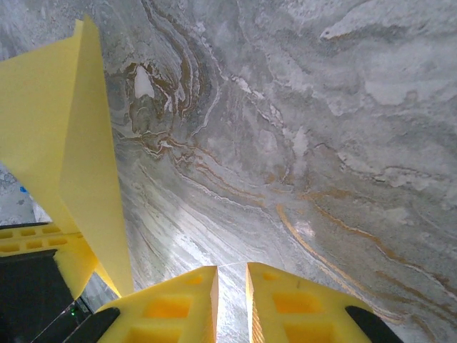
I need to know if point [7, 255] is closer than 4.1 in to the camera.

No

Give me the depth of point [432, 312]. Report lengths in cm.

7.7 cm

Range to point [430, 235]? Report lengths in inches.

2.9 in

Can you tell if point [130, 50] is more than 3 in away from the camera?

Yes

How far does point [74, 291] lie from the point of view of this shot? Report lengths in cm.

16.7 cm

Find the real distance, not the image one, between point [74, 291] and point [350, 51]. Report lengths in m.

0.188 m

